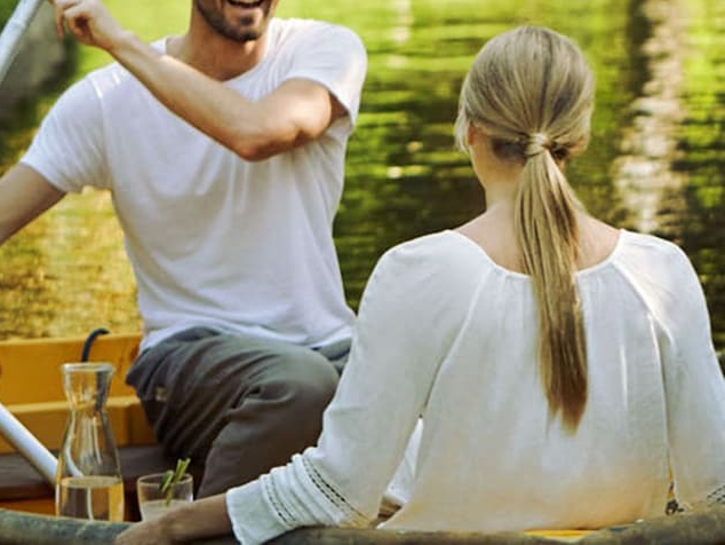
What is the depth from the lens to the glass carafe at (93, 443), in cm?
733.2
